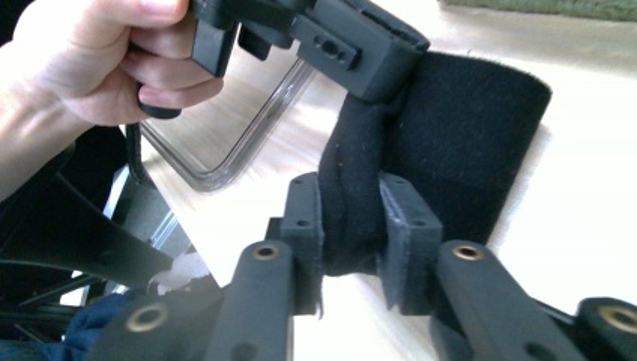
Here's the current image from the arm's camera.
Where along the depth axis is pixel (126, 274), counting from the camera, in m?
0.451 metres

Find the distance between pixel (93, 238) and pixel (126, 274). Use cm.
7.1 centimetres

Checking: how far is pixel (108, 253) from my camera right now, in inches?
17.0 inches

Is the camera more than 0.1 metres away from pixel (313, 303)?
No

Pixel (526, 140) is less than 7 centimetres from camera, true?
No

